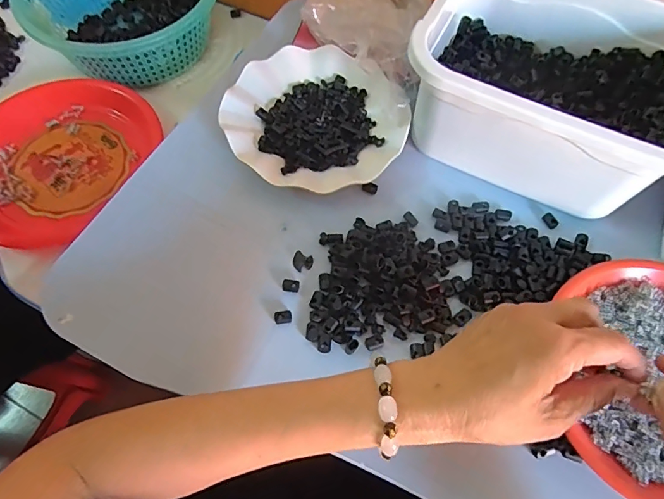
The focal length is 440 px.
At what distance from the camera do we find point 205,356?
360mm

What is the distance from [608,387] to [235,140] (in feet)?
1.18

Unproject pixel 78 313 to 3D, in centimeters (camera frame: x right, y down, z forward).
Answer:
(-21.3, 5.4, 37.1)

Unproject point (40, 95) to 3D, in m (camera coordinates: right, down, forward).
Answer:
(-0.361, -0.191, 0.548)

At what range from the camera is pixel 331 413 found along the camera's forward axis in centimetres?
25.9

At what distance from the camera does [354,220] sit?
42.0cm

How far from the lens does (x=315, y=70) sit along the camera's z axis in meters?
0.48

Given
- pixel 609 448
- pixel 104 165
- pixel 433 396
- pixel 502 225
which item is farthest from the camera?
pixel 104 165

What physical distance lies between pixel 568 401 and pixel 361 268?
0.19 meters

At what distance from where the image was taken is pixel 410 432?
0.25 metres

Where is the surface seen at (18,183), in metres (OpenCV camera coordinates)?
(-0.357, -0.075, 0.502)

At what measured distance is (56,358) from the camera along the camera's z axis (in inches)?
24.99

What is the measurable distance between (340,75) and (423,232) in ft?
0.66

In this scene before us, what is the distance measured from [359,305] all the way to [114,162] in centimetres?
34.6

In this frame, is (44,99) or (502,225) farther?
(44,99)

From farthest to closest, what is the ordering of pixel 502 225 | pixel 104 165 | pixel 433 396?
1. pixel 104 165
2. pixel 502 225
3. pixel 433 396

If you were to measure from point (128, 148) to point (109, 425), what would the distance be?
1.177ft

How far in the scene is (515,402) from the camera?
23.9 cm

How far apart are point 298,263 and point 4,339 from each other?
0.45 meters

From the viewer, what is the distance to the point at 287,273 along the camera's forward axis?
1.292 ft

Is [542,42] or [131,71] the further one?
[131,71]

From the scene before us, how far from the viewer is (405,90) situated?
45.3 cm
